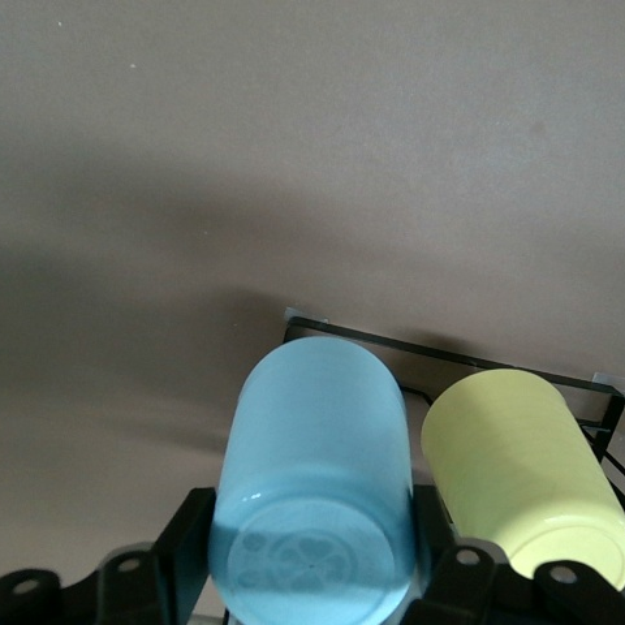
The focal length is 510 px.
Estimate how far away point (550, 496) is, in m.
0.187
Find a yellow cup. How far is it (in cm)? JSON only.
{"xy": [522, 485], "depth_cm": 19.5}
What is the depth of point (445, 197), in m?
0.301
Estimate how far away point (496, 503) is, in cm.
19.5
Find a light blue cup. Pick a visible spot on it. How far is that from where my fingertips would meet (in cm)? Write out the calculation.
Where the fingertips would meet: pixel (314, 508), depth ≈ 16.4 cm
Light blue cup: pixel (311, 539), depth ≈ 13.3 cm
Forward = object depth - fingertip depth = 13.3 - 16.4 = -3.1 cm
Right of the fingertips ≈ 0.1 cm
Down from the fingertips ≈ -0.4 cm
Distance = √(forward² + right² + down²) = √((-3.1)² + 0.1² + (-0.4)²) = 3.1 cm
